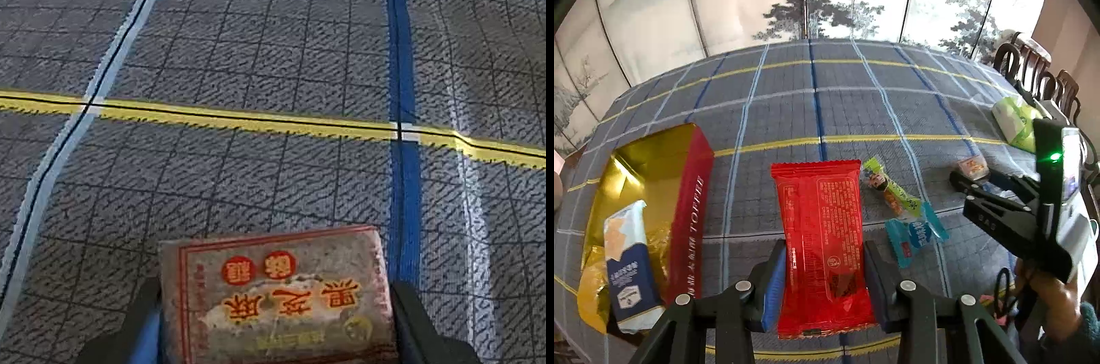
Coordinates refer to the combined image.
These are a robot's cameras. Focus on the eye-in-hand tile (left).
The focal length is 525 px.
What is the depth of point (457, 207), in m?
0.145
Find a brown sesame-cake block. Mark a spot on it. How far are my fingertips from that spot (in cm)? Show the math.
Where the fingertips would meet: pixel (280, 297), depth ≈ 12.9 cm
Brown sesame-cake block: pixel (282, 315), depth ≈ 10.2 cm
Ahead = object depth − fingertip depth = 10.2 − 12.9 = -2.7 cm
Right of the fingertips ≈ 0.0 cm
Down from the fingertips ≈ -0.4 cm
Total distance = √(ahead² + right² + down²) = √((-2.7)² + 0.0² + (-0.4)²) = 2.7 cm
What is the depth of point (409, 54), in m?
0.189
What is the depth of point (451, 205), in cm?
14.6
